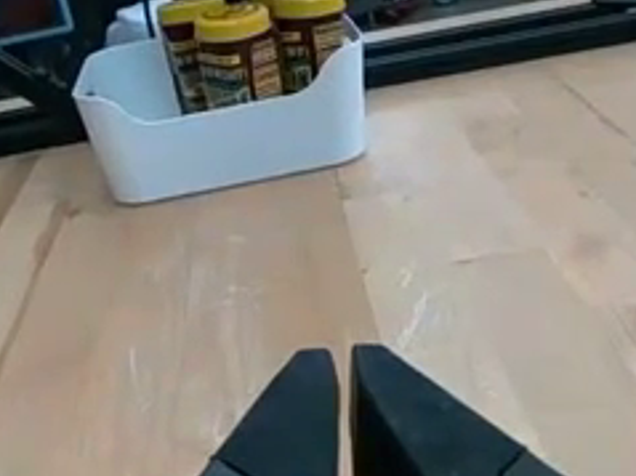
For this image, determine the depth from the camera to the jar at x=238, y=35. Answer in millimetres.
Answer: About 546 mm.
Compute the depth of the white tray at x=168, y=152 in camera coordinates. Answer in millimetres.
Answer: Around 570 mm.
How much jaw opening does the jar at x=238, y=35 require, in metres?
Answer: Best guess: 0.050 m.
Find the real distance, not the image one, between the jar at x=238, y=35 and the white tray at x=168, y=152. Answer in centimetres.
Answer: Straight line: 8.8 cm.
